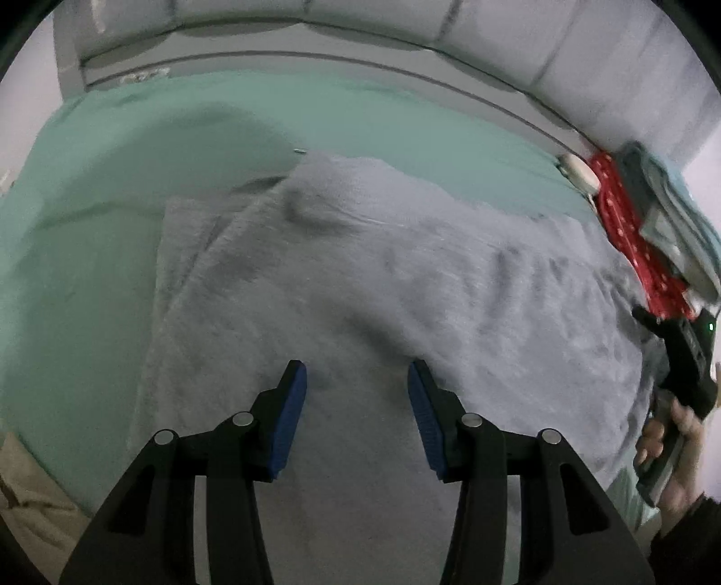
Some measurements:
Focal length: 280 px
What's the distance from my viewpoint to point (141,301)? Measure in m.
0.113
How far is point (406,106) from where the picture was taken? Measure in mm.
278
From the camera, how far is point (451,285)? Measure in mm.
143
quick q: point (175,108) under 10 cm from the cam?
no
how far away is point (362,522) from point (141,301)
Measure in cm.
15.2
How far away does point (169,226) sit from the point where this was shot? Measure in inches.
5.2
